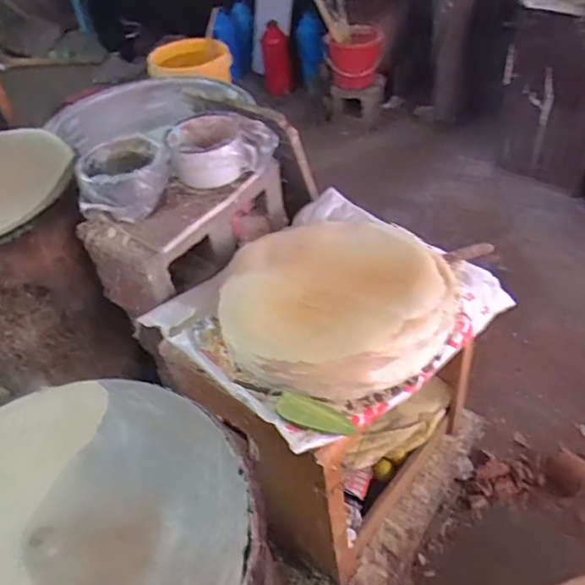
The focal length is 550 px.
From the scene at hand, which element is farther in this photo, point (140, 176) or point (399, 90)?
point (399, 90)

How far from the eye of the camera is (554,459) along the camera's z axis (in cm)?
140.8

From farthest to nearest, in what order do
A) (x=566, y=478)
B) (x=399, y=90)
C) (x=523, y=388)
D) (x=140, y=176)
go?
(x=399, y=90)
(x=523, y=388)
(x=566, y=478)
(x=140, y=176)

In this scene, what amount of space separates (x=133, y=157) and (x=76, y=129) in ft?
2.746

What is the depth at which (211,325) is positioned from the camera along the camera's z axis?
37.85 inches

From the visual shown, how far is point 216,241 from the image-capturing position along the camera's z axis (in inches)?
42.86

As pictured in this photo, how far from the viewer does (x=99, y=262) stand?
3.493ft

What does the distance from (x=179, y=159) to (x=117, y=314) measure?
38.8 centimetres

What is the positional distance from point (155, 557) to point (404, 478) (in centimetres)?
83.6

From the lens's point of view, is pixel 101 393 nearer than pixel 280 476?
Yes

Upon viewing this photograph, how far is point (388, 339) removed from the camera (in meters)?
0.769

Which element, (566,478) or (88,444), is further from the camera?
(566,478)

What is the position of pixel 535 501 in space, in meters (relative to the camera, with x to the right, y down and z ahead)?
(0.591, 0.509, 1.335)

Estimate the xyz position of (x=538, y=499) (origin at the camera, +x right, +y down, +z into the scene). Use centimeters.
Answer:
(60.0, 50.3, 133.7)

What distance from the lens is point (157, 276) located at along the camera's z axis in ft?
3.201

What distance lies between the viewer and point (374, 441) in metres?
1.203

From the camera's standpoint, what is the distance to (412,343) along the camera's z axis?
0.784m

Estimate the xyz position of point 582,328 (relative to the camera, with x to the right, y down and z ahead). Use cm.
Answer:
(90.3, 11.2, 171.4)

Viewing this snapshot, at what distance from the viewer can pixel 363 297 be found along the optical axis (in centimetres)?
87.3

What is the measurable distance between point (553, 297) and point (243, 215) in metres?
1.147

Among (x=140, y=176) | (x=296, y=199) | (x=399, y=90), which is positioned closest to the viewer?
(x=140, y=176)

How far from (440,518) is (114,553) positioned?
1009mm

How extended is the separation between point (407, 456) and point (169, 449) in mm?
777
